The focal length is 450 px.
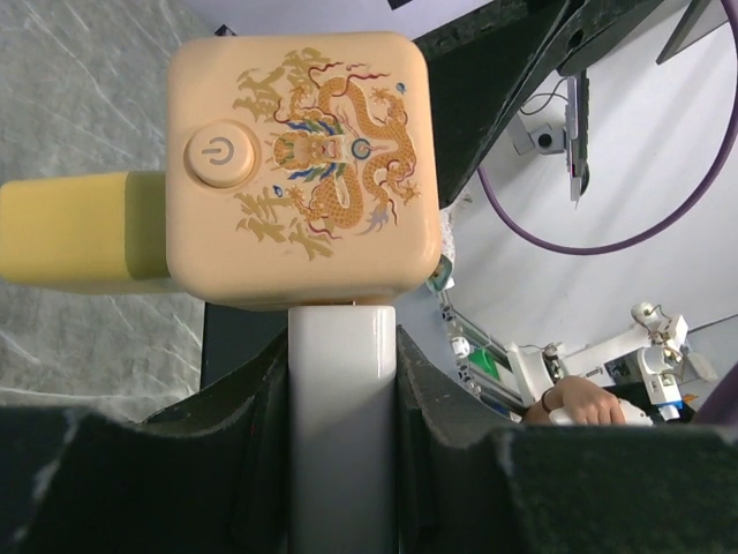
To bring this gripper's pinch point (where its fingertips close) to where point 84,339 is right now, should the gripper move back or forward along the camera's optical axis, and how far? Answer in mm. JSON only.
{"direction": "forward", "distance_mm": 121}

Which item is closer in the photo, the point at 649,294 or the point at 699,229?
the point at 699,229

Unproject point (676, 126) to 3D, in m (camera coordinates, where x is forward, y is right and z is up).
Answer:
(0.938, 0.649, 0.323)

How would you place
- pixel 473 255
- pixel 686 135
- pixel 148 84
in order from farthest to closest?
pixel 473 255
pixel 686 135
pixel 148 84

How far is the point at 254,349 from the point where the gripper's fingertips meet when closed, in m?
0.25

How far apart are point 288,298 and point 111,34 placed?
459 mm

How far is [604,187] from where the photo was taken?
104.4 cm

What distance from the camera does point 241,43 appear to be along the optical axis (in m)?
0.09

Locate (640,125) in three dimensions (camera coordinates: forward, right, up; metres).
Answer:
(0.928, 0.568, 0.321)

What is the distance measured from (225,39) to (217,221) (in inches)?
1.50

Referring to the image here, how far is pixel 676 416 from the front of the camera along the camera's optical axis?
0.77 meters

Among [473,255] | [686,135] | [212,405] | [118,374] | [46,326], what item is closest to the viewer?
[212,405]

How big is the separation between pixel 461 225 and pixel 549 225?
0.22 m

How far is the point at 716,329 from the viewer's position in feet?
5.84

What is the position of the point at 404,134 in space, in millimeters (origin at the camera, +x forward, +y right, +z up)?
(91, 7, 29)

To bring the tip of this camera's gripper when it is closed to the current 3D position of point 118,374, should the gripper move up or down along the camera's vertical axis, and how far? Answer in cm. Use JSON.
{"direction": "down", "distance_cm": 4.1}

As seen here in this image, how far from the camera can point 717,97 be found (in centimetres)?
89.9

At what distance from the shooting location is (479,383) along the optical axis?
82.1 cm

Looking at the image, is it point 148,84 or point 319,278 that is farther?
point 148,84

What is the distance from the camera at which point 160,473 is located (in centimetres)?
3.1

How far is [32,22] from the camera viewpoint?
1.139 ft

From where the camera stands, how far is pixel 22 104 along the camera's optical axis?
30.8 cm

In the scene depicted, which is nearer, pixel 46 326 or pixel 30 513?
pixel 30 513

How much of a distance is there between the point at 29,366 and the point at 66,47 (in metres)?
0.27

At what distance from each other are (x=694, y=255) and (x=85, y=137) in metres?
1.57

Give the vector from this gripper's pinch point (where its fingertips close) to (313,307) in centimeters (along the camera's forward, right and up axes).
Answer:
(-4.6, -0.6, 1.1)

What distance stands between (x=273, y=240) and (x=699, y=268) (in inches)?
66.69
